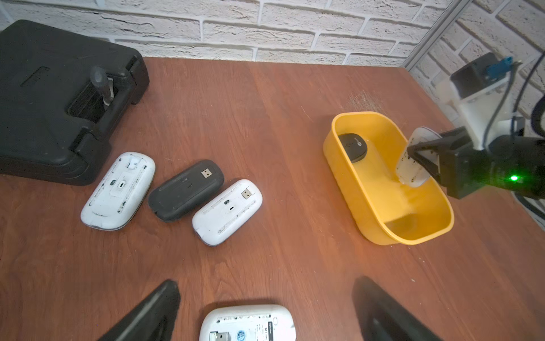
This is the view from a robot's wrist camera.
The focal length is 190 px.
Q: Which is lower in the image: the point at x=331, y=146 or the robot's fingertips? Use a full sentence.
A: The robot's fingertips are lower in the image.
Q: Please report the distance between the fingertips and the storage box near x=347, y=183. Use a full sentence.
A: The Euclidean distance from the gripper fingertips to the storage box near x=347, y=183 is 28.1 cm.
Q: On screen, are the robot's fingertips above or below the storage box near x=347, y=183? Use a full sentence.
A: The robot's fingertips appear below the storage box near x=347, y=183 in the 2D image.
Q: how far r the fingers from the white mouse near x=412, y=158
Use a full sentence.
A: The gap between the jaw tips and the white mouse near x=412, y=158 is about 35.4 cm.
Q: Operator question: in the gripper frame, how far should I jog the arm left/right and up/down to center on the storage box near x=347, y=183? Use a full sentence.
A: The alignment correction needed for the storage box near x=347, y=183 in the gripper's frame is 13.9 cm right and 7.7 cm down.
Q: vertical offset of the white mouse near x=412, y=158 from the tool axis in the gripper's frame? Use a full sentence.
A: The TCP, moving up or down in the gripper frame to center on the white mouse near x=412, y=158, needs to go 4.0 cm down.
